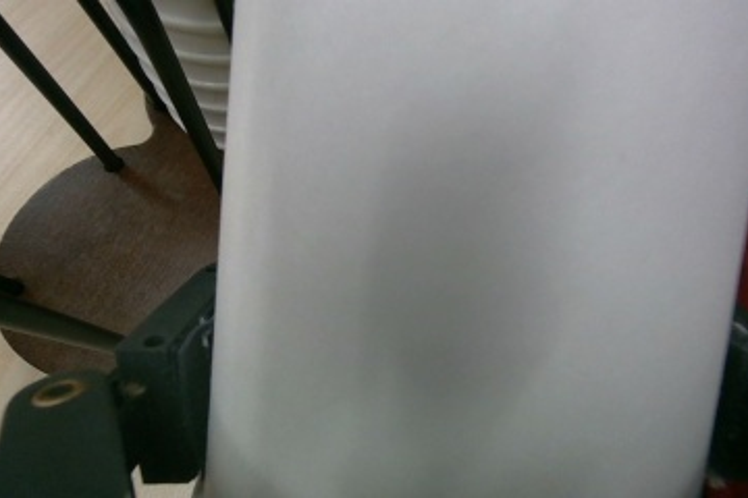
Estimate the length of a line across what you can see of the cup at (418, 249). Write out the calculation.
Actual size ≈ 7.0 cm
Edge pixels: (219, 249), (742, 249)
Size in pixels = 742 - 219 = 523 px
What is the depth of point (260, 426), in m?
0.061
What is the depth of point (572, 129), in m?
0.051
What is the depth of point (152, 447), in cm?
6.8
